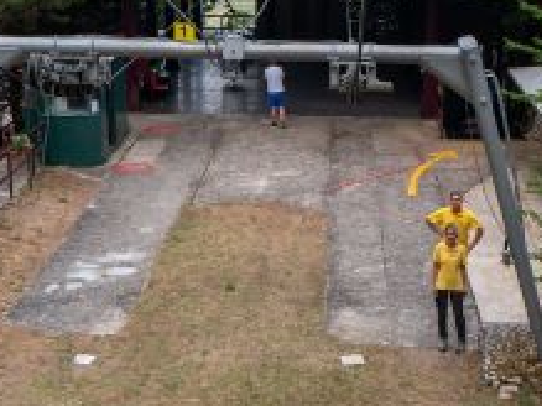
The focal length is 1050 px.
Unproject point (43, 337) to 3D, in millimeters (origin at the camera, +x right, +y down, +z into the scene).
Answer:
(-2629, 1560, 12468)

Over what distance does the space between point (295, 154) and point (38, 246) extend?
6723 mm

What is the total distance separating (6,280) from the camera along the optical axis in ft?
46.3

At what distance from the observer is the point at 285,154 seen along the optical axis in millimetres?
20784

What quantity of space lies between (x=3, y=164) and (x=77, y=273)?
5443 millimetres

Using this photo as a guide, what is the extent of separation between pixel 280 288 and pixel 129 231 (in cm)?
337

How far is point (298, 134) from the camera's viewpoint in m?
22.4

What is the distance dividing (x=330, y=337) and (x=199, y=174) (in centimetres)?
763

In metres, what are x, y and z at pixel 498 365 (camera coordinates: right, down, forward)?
(2.43, 1.73, 11.14)

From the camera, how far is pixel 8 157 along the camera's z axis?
689 inches

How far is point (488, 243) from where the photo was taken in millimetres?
15268

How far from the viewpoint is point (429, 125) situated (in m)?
23.3

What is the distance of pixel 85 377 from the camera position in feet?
37.4

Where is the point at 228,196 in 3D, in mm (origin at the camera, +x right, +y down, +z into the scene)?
(-704, -111, 18022)

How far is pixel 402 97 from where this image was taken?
2651 centimetres

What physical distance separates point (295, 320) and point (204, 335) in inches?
45.6

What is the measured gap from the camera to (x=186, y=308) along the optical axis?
1324 cm
